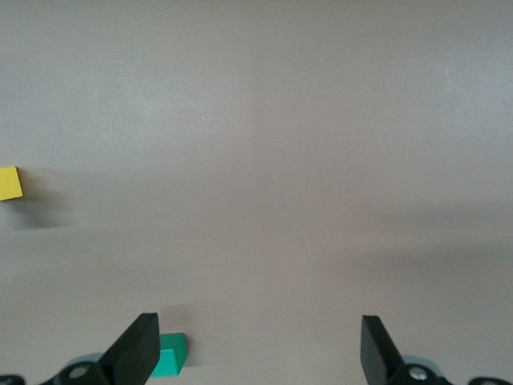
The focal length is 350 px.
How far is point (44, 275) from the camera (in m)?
0.58
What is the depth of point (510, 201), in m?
0.54
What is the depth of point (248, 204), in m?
0.55
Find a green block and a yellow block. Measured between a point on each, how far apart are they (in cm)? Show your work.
Green block: pixel (172, 343), depth ≈ 56.8 cm
Yellow block: pixel (11, 188), depth ≈ 54.0 cm
Gap in the image plane ≈ 35.7 cm
Depth gap = 56.8 - 54.0 = 2.8 cm
Total distance = √(gap in the image plane² + depth gap²) = √(35.7² + 2.8²) = 35.8 cm
